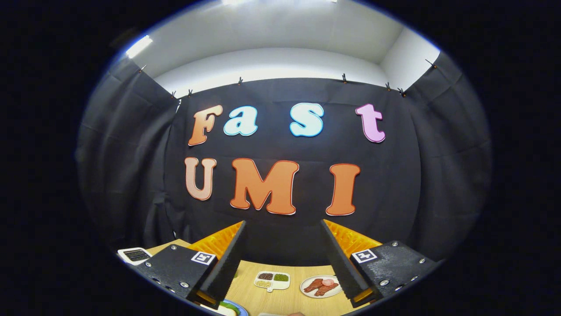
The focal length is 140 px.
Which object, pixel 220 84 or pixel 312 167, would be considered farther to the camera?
pixel 220 84

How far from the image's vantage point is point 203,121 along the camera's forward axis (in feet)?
2.735

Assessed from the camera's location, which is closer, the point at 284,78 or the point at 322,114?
the point at 322,114

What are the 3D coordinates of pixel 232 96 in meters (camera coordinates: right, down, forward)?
(-0.355, -0.529, 0.837)

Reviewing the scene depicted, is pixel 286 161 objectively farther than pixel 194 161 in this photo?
No

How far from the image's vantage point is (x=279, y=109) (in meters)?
0.755

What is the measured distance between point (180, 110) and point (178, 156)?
1.647ft

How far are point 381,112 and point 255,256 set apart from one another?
1223 millimetres

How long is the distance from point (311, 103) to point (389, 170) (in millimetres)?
601

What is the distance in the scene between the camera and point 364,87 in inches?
28.15

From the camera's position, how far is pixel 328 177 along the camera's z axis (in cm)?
65.6

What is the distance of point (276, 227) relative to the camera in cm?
65.9

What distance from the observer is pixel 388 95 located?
67.9 centimetres

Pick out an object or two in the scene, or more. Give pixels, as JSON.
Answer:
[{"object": "wooden table", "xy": [250, 285]}, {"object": "divided tray", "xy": [272, 281]}]

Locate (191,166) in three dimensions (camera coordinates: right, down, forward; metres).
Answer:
(-0.609, 0.020, 0.796)

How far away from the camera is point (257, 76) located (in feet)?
3.004

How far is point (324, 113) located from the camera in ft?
2.324

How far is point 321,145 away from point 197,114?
0.905m
